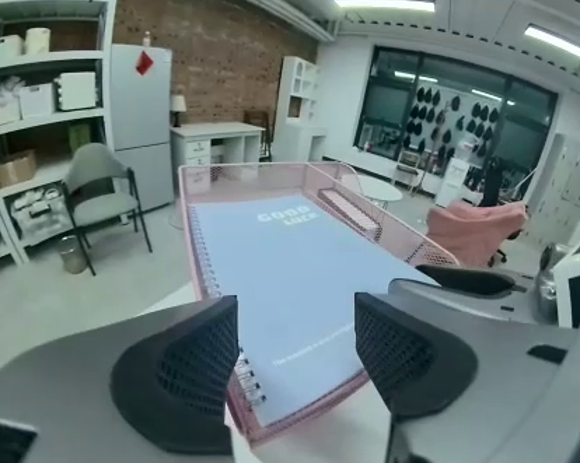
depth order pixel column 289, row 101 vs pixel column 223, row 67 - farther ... pixel column 289, row 101
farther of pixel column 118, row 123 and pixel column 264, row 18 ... pixel column 264, row 18
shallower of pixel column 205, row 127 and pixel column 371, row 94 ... pixel column 205, row 127
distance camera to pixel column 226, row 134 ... 2.24 meters
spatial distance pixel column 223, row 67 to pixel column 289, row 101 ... 1.28 meters
